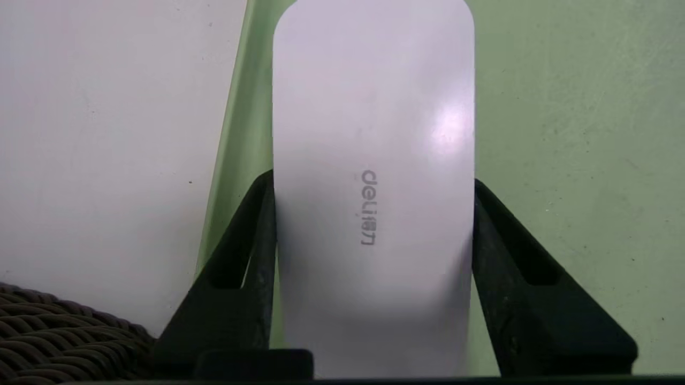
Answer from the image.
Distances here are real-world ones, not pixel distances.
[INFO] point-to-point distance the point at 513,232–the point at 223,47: 129 millimeters
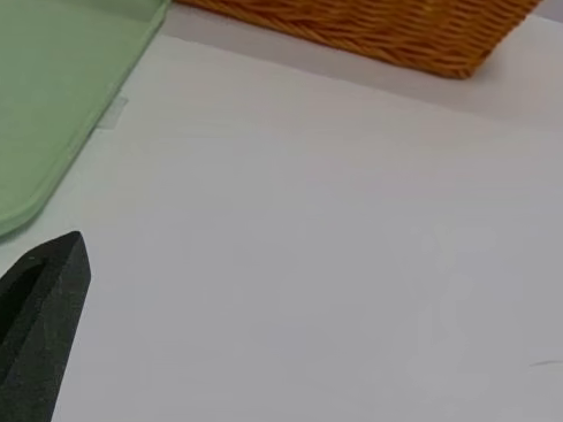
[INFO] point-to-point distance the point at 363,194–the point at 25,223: 147 millimeters
